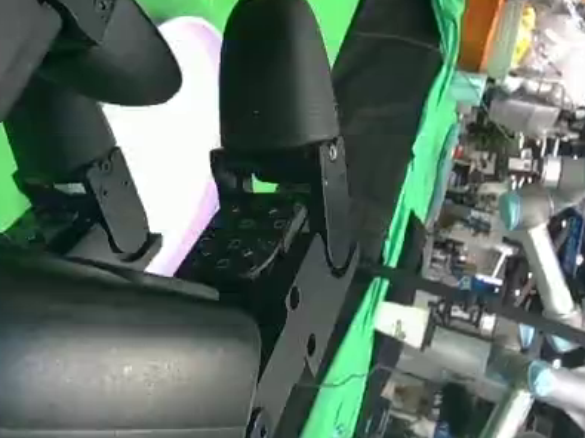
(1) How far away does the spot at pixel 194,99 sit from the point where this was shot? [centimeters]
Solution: Roughly 38.1 centimeters.
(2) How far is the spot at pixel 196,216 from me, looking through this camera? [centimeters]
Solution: Maybe 40.0 centimeters.
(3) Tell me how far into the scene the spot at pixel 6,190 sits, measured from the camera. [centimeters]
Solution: The camera is 26.0 centimeters from the spot at pixel 6,190.
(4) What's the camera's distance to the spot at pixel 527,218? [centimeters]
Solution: The depth is 120.6 centimeters.
